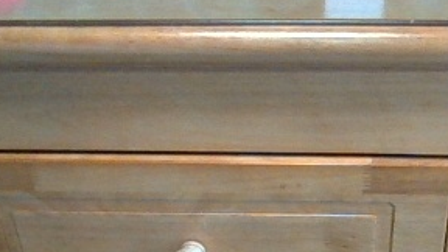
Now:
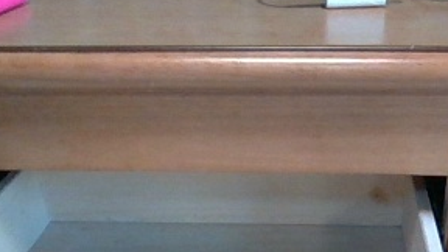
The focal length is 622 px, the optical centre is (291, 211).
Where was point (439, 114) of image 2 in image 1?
[439, 91]
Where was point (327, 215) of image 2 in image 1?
hidden
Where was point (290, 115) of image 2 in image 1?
[287, 92]
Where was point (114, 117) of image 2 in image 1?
[108, 94]
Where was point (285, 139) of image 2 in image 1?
[283, 116]
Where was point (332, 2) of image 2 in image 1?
out of view
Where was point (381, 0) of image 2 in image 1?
out of view
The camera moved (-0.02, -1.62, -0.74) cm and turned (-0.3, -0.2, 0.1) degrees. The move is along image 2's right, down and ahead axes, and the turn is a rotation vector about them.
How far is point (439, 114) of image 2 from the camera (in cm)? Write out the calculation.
In image 1: (439, 91)
Lens distortion: small
With the camera's turn undone = (439, 91) rotated by (0.3, 0.2, -0.1) degrees = (441, 87)
Disparity in y = 87 - 114 = -27 px
Pixels from centre = 87 - 211 = -124 px
Depth = (focal length * move down - pixels from centre * move ahead) / disparity = (622 * (-1.62) - (-124) * (-0.74)) / (-27) = (-1007.64 - 91.76) / (-27) = -1099.4 / (-27) = 40.7 cm
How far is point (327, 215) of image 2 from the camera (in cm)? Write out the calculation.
In image 1: hidden, so can't triangulate
Depth ≈ 55.8 cm
